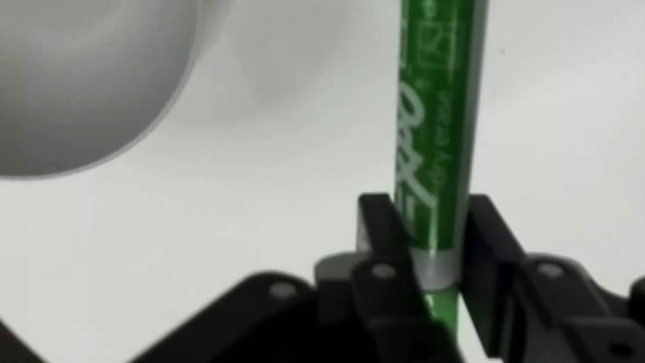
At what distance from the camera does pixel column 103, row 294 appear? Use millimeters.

407 mm

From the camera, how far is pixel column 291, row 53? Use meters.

0.314 m

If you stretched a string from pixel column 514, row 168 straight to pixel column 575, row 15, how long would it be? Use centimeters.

7.7 cm

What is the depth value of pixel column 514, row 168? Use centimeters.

33.9 cm

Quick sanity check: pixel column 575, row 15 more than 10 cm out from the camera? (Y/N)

Y

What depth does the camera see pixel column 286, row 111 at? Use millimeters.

331 mm

